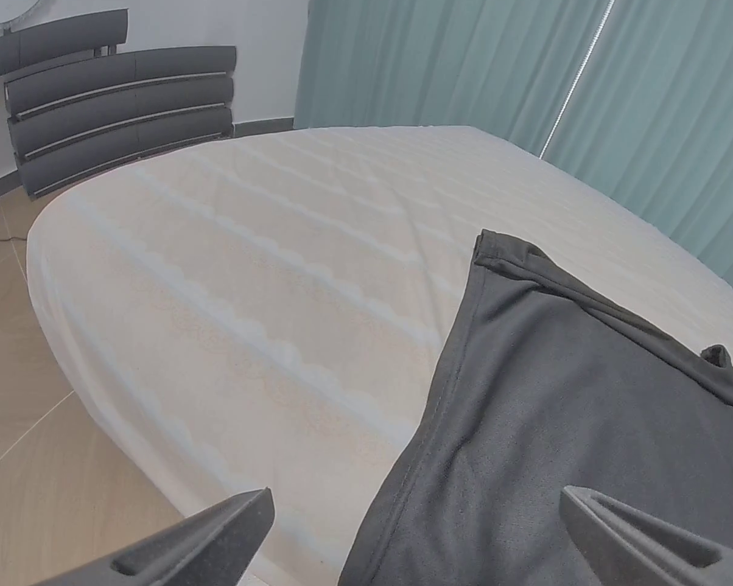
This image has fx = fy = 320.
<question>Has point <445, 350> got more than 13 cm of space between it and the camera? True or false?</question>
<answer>true</answer>
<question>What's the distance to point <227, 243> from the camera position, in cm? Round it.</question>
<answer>26 cm, roughly.</answer>
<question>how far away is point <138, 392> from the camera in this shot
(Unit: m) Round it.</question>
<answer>I'd estimate 0.17 m.</answer>
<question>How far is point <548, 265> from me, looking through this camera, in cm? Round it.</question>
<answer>Its depth is about 30 cm.</answer>
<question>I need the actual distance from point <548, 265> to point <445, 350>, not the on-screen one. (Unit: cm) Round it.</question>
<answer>About 18 cm, straight-line.</answer>
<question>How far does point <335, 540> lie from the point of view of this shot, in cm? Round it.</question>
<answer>12 cm, roughly.</answer>
